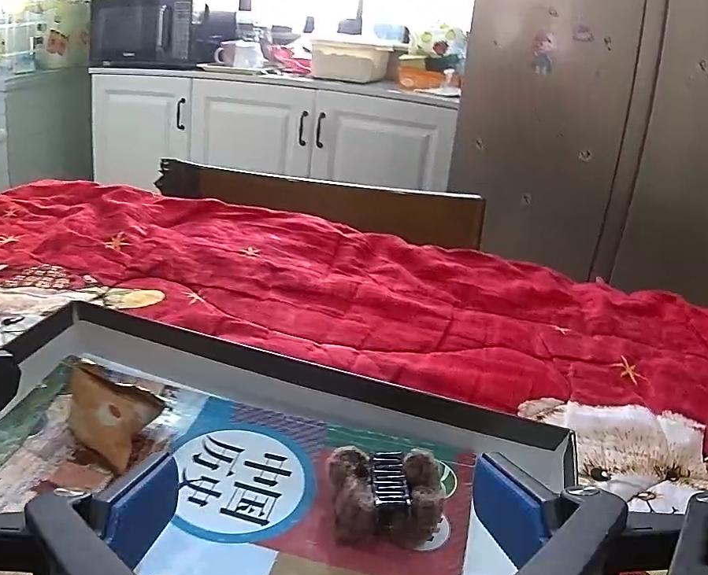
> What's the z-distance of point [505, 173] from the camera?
Point [505, 173] sits about 134.4 cm away.
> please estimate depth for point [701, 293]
128.3 cm.
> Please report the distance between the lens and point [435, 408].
31.2 cm from the camera.
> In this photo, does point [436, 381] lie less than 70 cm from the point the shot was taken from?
yes
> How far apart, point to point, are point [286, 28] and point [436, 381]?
I get 197.0 cm.
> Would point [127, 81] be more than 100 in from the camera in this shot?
no
